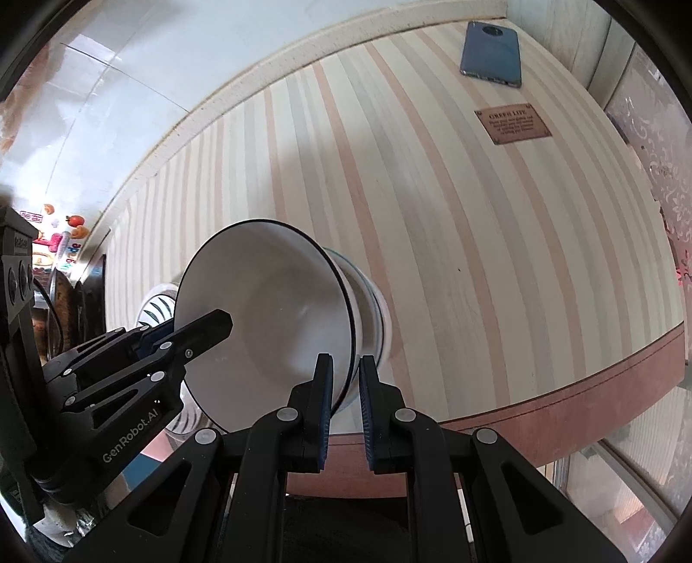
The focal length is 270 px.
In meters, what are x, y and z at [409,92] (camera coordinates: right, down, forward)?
(0.072, -0.222, 0.230)

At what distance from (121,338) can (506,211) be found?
11.71 inches

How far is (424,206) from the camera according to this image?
0.217m

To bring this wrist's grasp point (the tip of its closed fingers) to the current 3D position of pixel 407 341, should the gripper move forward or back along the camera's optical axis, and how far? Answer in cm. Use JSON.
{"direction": "forward", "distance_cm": 8.5}

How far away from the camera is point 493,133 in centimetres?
19.6

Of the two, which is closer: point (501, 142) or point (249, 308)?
point (249, 308)

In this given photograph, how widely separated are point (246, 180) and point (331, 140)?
0.118m

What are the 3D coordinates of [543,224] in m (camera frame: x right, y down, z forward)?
(0.172, -0.058, 0.178)

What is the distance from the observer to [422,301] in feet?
0.697

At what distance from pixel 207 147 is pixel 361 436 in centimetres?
45.1

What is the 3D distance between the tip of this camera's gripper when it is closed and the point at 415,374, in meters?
0.104

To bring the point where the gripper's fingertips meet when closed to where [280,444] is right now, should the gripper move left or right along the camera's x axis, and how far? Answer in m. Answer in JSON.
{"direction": "left", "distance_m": 0.019}

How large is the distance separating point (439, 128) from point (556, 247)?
15.7cm

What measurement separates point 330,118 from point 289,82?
0.129 metres

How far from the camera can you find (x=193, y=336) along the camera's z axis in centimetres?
11.2

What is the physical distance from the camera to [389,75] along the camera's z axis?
0.788 ft

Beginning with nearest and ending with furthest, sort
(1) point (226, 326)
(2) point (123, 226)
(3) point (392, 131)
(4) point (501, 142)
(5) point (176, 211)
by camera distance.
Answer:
1. (1) point (226, 326)
2. (4) point (501, 142)
3. (3) point (392, 131)
4. (5) point (176, 211)
5. (2) point (123, 226)

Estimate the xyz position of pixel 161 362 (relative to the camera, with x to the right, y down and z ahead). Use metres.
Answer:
(-0.076, 0.029, 0.089)

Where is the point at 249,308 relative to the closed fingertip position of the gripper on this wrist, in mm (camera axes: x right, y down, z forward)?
(-55, -27, 16)

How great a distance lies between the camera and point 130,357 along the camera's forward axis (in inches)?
4.48

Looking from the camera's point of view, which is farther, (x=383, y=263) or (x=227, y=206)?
(x=227, y=206)

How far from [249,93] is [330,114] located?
0.598 ft

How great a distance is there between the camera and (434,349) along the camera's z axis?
0.674ft

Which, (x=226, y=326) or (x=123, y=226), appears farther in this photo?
(x=123, y=226)

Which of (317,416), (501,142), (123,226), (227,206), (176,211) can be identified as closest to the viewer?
(317,416)

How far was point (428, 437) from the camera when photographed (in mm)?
63

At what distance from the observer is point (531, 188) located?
18.3 cm
